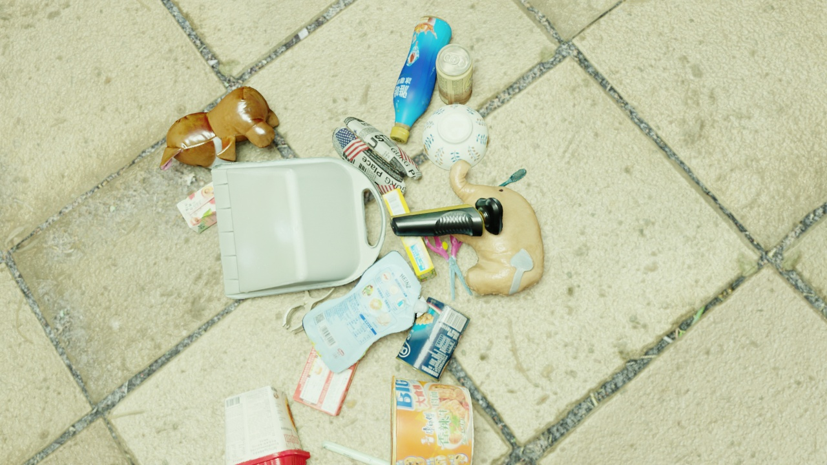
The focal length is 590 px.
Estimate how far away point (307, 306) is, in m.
0.944
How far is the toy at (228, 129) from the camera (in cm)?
100.0
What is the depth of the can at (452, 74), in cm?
97.2
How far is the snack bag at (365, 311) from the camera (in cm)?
90.2
